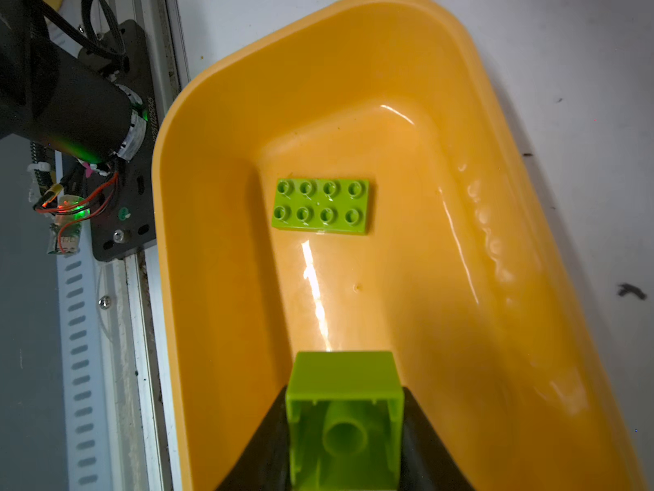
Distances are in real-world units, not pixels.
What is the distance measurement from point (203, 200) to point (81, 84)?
129 mm

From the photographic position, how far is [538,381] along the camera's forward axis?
11.3 centimetres

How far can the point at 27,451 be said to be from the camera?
0.231 meters

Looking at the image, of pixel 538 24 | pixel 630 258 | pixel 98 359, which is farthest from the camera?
pixel 98 359

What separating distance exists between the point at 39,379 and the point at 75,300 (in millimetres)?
68

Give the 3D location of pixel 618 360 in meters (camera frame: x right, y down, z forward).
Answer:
(0.148, 0.055, 0.134)

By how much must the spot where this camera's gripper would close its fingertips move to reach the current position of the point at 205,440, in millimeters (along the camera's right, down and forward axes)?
(-58, 31, 30)

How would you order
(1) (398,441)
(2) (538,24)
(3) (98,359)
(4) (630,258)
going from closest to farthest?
(1) (398,441) → (4) (630,258) → (2) (538,24) → (3) (98,359)

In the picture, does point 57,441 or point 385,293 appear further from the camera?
point 57,441

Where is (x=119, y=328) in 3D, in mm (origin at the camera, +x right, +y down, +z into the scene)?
(-162, 61, 222)

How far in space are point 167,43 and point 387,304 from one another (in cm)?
28.2

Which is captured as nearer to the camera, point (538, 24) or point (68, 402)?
point (538, 24)

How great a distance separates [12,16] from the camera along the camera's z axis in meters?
0.163

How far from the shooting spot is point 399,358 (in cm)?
16.0

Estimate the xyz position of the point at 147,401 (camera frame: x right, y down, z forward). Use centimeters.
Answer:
(-13.2, 10.7, 20.8)

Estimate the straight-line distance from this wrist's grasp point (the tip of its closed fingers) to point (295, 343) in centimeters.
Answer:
8.8

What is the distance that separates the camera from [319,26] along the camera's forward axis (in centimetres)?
13.5

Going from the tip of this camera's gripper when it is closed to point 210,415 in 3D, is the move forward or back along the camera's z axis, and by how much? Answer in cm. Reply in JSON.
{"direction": "forward", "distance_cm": 3.5}

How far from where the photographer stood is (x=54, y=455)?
223mm

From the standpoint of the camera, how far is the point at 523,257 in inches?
4.03

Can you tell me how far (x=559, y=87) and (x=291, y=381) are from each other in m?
0.208

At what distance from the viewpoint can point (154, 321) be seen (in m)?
0.214

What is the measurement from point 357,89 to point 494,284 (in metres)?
0.131

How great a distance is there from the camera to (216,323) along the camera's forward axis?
148 millimetres

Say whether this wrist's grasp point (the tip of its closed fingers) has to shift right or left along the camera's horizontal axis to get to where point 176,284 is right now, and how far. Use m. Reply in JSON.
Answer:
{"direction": "left", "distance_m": 0.077}

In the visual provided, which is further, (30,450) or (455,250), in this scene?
(30,450)

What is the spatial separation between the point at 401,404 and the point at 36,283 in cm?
33.1
